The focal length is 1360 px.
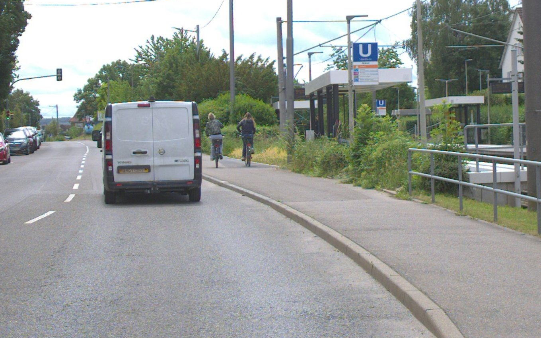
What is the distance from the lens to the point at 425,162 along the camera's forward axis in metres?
28.6

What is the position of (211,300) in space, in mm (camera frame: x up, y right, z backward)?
(-1104, -497, -11506)

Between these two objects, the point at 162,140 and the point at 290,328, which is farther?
the point at 162,140

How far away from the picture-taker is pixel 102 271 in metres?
13.9

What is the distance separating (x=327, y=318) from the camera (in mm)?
10500

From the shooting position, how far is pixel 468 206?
21720 millimetres

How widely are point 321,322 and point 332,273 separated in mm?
3083

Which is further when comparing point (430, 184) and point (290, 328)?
point (430, 184)

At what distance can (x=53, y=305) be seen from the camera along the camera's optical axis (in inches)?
441

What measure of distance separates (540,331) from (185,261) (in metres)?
6.01

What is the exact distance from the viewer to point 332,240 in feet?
56.0

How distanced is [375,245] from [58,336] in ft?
19.8

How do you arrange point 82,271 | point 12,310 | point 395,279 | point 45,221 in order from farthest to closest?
point 45,221
point 82,271
point 395,279
point 12,310

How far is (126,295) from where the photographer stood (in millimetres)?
11831

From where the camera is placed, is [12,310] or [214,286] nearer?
[12,310]

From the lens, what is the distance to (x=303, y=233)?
1821cm

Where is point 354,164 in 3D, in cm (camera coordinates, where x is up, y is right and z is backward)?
(13, 218, -3561)

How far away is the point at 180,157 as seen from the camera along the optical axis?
2486 centimetres

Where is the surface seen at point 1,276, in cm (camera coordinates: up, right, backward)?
(-106, -265, -1345)

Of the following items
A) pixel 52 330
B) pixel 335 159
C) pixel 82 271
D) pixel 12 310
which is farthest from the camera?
pixel 335 159

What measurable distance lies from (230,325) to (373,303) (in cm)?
151

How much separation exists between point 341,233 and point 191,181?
8.40 meters

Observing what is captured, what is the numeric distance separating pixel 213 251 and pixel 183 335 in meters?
6.16
